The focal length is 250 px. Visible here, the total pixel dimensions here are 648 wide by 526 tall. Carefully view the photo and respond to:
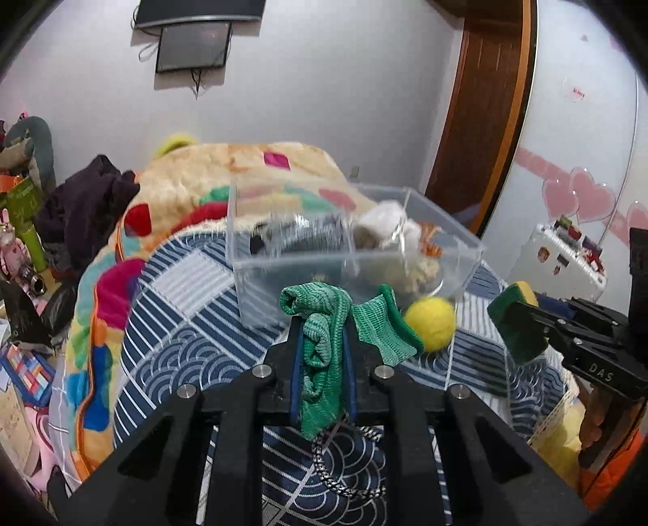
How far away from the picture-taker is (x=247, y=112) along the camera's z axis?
1235 mm

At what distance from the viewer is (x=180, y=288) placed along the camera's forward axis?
0.213 m

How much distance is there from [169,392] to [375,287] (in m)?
0.185

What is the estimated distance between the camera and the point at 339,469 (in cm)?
11.6

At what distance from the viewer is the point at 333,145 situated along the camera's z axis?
5.396ft

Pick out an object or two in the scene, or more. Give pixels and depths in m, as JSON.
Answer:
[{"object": "green knit glove", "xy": [325, 343], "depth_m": 0.105}, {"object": "yellow ball", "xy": [430, 323], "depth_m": 0.184}]

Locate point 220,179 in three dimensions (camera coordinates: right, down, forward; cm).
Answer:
(-27.6, -21.9, 59.2)

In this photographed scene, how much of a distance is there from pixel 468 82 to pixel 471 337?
91.72 inches

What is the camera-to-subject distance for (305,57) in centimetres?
114.4

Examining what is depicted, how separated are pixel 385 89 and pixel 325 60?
54.6 centimetres

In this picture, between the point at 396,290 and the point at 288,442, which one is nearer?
the point at 288,442

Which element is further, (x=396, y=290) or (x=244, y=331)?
(x=396, y=290)

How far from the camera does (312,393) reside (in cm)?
10.1

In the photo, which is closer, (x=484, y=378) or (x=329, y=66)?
(x=484, y=378)

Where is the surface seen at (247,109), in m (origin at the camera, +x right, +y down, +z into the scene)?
(-0.457, -0.898, 1.223)

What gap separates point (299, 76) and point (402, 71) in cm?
86.7

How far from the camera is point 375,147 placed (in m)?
1.811

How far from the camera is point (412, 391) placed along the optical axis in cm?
6.5
